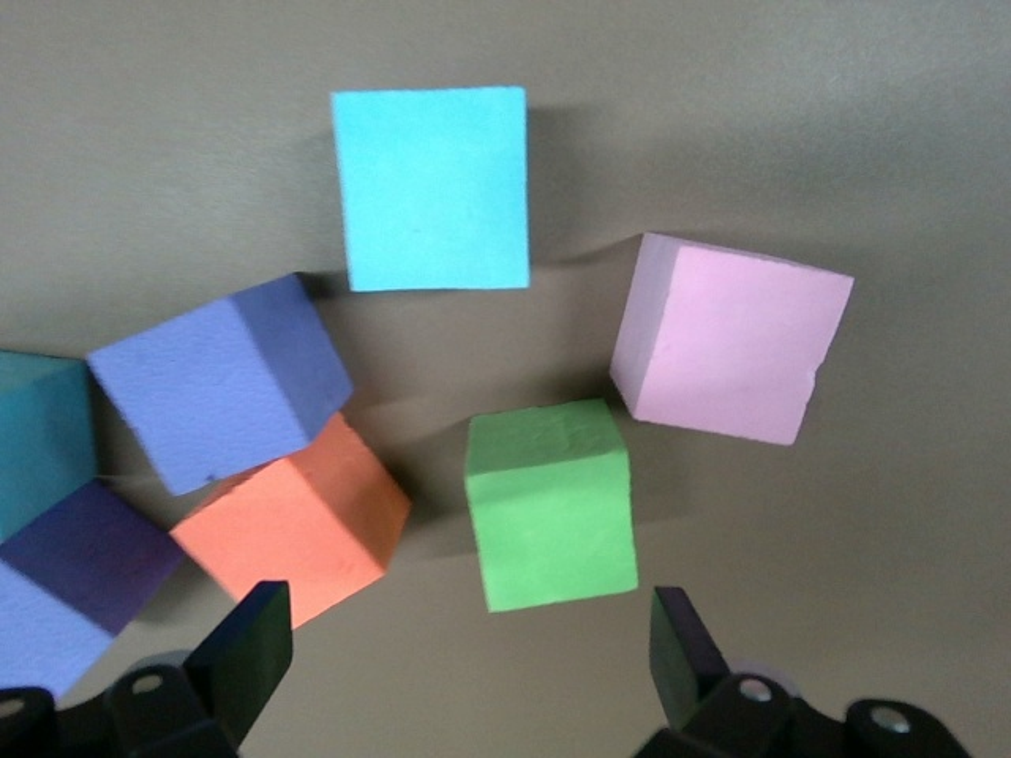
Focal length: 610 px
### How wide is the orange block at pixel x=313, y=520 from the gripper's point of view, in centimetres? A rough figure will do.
8 centimetres

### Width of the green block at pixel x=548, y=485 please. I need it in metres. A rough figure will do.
0.06 metres

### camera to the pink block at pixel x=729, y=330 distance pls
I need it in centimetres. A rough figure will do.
21 centimetres

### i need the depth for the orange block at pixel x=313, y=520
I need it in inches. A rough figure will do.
9 inches

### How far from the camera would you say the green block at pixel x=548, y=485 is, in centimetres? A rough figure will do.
23 centimetres

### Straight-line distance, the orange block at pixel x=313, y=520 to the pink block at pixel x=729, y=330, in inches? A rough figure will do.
7 inches

